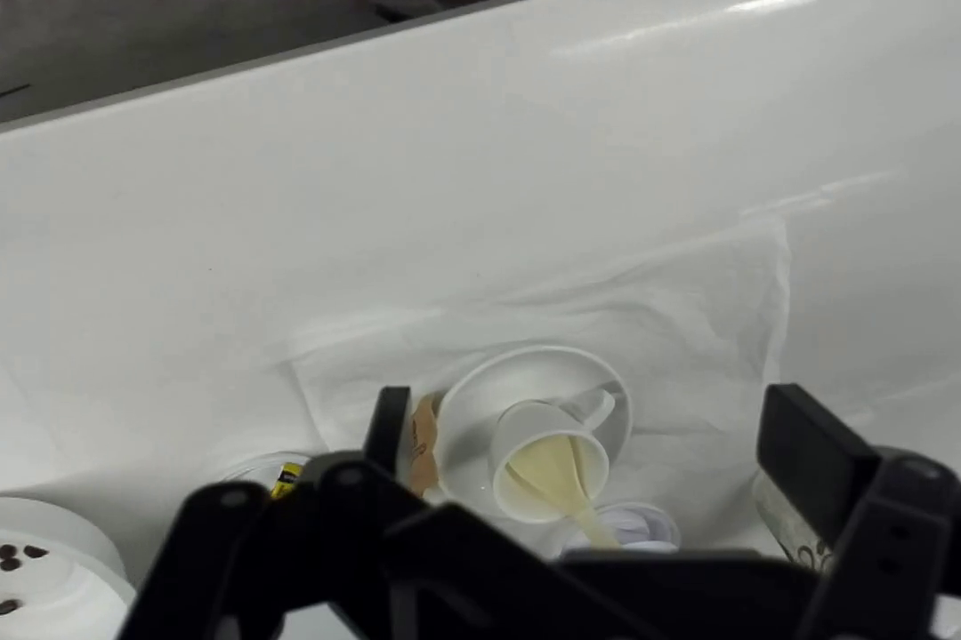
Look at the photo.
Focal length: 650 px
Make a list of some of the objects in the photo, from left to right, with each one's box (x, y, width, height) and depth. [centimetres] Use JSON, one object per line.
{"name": "white saucer", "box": [434, 345, 200, 172], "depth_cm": 36.4}
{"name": "white cup", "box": [489, 390, 127, 133], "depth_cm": 33.9}
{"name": "small white container", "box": [543, 502, 138, 56], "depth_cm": 42.6}

